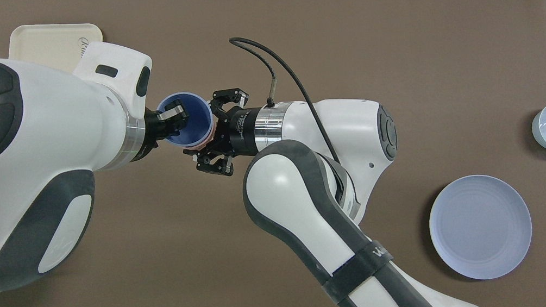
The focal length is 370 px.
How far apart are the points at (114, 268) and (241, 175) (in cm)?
34.6
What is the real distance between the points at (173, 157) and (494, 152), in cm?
73.4
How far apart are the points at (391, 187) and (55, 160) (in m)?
0.739
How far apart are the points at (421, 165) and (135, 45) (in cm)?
72.4
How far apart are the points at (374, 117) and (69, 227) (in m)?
0.327
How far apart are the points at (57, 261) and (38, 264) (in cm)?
3.5
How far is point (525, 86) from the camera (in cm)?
87.5
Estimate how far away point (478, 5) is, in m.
0.893
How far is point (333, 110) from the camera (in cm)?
45.5
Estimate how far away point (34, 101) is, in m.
0.238
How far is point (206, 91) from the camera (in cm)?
87.8
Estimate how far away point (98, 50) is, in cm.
37.5
